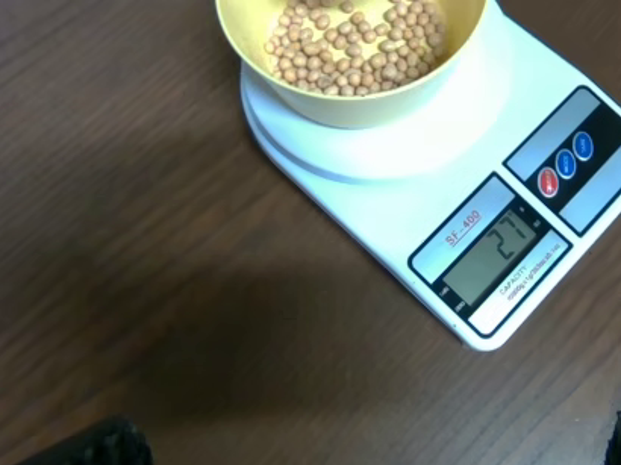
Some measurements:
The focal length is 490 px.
Operator: For a narrow frame that holds only half the photo, right or left, which half should go in so the display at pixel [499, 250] is included?
Robot: Right
Operator: Which image half, left or right, should the arm drop a lid in so it shares a side with the display?
Robot: Right
